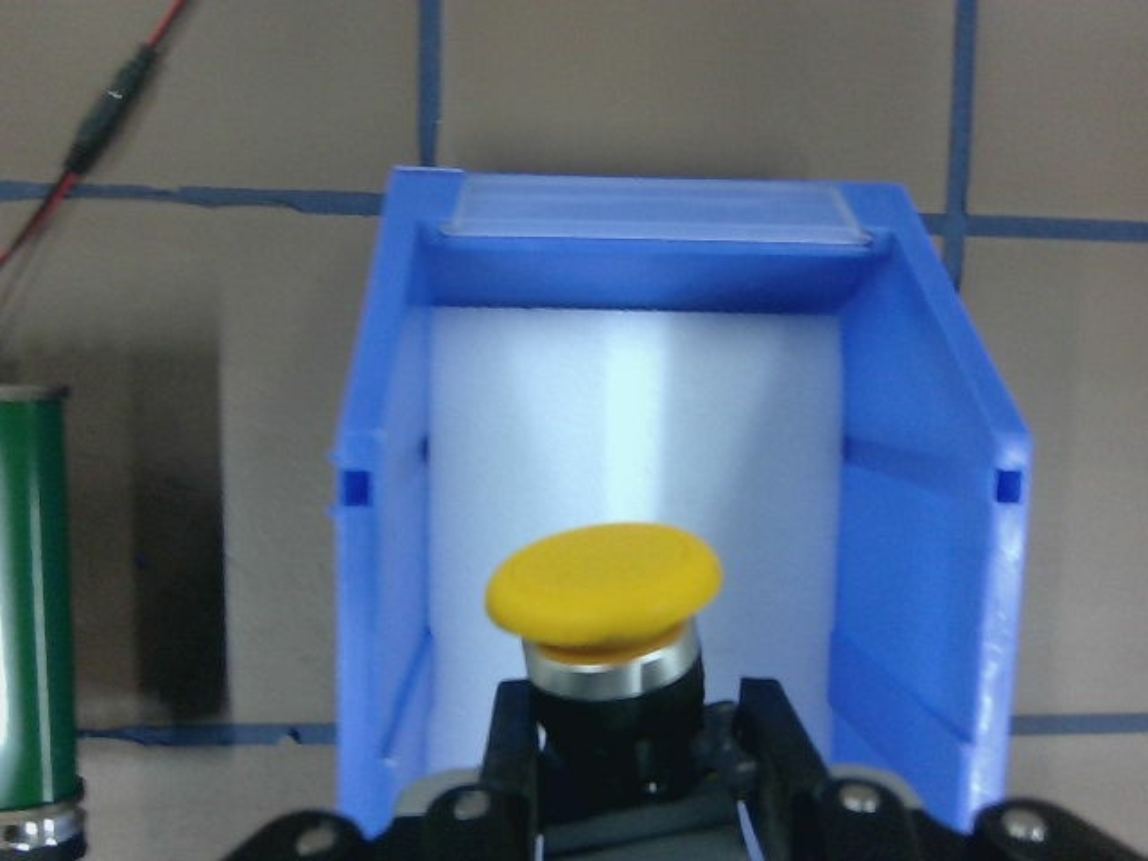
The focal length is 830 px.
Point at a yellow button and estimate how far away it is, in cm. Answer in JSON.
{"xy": [612, 587], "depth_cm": 14.3}
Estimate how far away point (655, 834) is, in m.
0.133
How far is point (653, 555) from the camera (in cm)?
15.2
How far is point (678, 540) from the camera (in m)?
0.157
